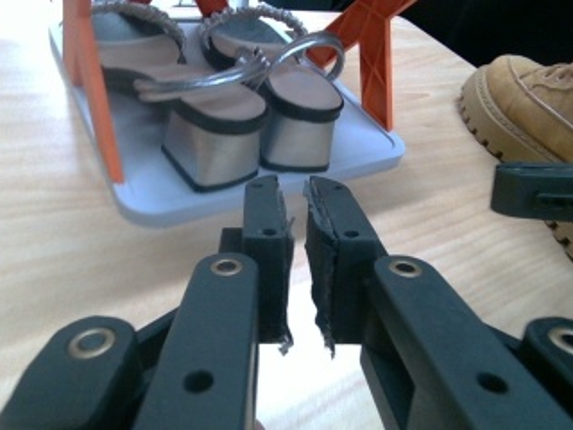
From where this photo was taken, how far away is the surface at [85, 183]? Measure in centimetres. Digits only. 23.7
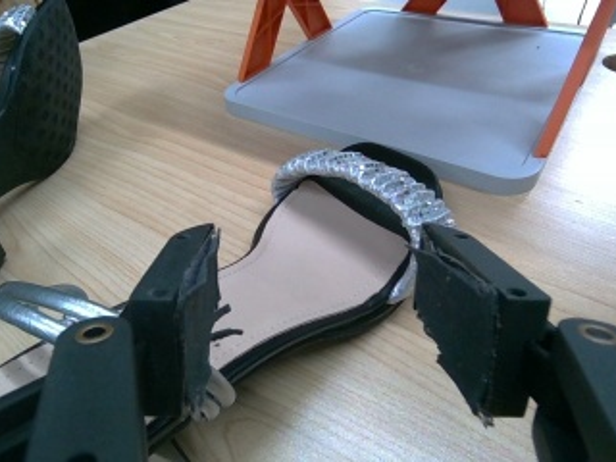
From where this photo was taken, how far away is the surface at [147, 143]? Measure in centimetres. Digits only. 31.4
